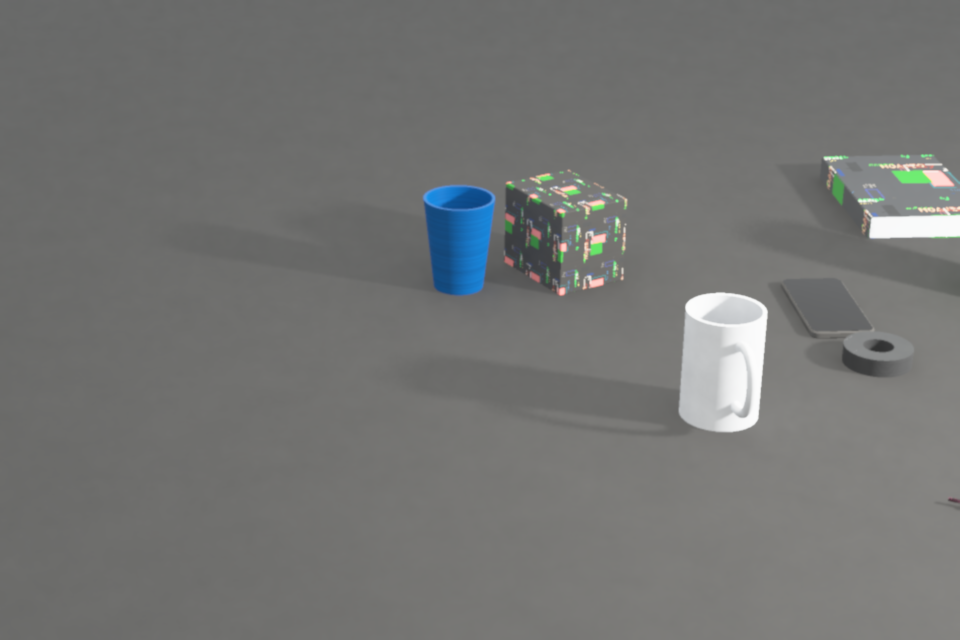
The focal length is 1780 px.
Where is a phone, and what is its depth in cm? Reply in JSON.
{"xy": [825, 307], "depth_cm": 195.5}
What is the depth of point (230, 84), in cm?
270.4
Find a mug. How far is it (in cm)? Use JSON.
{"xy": [722, 362], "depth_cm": 167.5}
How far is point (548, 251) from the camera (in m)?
1.994
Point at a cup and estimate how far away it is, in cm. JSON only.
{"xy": [458, 236], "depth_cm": 195.3}
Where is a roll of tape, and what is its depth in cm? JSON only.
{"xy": [877, 354], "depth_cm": 182.2}
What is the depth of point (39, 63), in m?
2.791
